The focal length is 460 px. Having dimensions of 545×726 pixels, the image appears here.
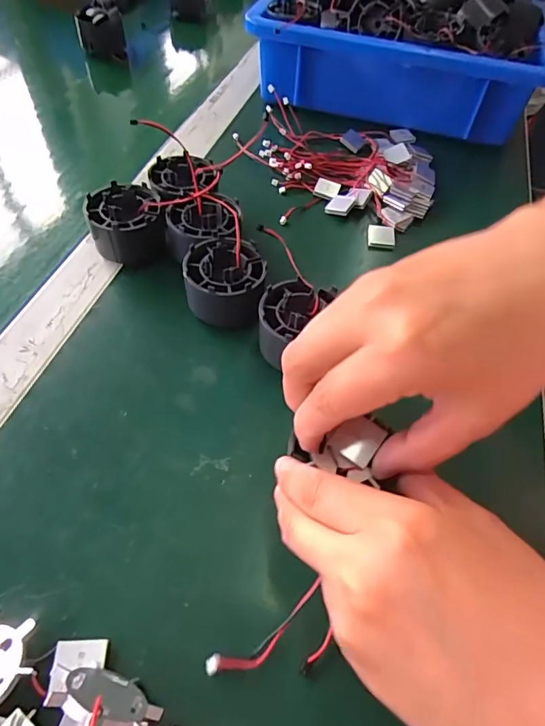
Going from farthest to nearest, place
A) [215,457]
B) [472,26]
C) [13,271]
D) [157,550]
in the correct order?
[472,26] > [13,271] > [215,457] > [157,550]

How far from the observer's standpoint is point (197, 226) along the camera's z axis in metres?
0.314

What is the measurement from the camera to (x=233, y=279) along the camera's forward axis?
0.283 m

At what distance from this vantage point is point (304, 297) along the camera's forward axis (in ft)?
0.924

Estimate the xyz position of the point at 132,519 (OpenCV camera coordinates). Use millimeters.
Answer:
(-70, 78, 229)

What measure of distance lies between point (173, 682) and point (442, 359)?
0.564 ft

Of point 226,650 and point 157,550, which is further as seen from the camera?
point 157,550

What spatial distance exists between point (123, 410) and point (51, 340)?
0.072 m

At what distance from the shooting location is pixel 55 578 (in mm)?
211

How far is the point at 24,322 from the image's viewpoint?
0.982 feet

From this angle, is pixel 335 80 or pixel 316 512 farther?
pixel 335 80

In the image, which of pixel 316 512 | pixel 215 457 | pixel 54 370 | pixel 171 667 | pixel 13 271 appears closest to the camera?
pixel 316 512

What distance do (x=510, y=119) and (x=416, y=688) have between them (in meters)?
0.484

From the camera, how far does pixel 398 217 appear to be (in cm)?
37.8

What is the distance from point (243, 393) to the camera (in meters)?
0.275

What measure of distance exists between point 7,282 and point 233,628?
27.2 cm

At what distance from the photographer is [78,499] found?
231 millimetres

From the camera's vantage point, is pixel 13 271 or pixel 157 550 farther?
pixel 13 271

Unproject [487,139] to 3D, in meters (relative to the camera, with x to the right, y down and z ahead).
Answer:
(0.216, -0.225, 0.462)

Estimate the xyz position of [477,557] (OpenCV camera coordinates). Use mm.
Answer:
(65, 61, 144)

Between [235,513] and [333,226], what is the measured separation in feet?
0.822

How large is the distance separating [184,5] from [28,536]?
2.255 ft

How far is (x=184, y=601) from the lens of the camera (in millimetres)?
210
